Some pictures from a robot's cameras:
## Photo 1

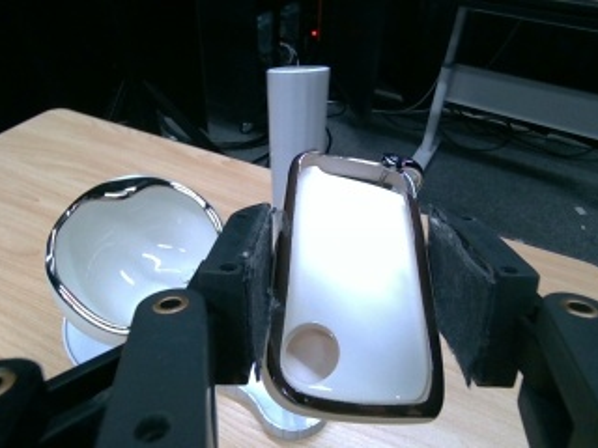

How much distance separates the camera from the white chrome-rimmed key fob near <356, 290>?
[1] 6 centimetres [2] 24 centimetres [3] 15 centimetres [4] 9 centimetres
4
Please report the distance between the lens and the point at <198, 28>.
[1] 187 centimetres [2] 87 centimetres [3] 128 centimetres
3
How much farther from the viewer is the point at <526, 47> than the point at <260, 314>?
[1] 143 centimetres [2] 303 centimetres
1
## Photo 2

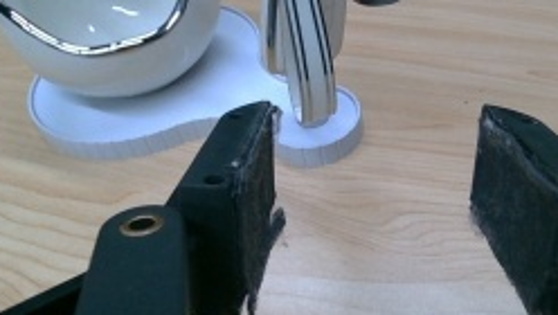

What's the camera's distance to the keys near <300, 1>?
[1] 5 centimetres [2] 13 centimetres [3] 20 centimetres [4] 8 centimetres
3
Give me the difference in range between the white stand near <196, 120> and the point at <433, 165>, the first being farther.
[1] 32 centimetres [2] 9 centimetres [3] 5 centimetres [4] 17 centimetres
3
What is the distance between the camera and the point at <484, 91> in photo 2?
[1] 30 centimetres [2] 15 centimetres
1
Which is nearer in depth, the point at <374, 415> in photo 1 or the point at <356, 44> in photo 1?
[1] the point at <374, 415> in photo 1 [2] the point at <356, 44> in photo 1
1
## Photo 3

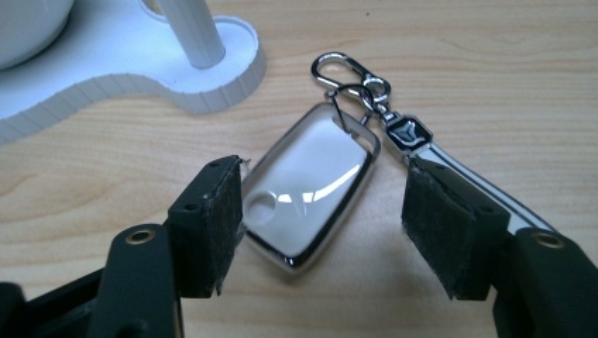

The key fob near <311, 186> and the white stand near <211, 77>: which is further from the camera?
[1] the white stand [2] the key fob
1
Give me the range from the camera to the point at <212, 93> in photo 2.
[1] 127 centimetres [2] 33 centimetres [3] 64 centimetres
2
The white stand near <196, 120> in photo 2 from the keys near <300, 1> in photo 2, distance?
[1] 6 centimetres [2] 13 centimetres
2
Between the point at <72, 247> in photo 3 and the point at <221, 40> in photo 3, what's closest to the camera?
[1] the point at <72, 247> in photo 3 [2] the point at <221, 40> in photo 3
1
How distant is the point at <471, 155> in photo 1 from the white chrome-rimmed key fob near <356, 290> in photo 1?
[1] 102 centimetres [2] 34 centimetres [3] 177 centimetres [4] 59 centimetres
3
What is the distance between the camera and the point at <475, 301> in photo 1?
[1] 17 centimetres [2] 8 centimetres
2
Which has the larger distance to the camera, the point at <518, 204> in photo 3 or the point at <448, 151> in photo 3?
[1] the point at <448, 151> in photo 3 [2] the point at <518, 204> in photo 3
1
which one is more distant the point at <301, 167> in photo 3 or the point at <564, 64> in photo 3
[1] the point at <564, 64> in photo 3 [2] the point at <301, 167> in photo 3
1
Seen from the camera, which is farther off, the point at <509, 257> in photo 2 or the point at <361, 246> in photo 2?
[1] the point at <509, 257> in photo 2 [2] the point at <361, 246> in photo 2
2
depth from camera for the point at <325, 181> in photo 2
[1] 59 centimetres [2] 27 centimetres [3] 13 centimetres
2
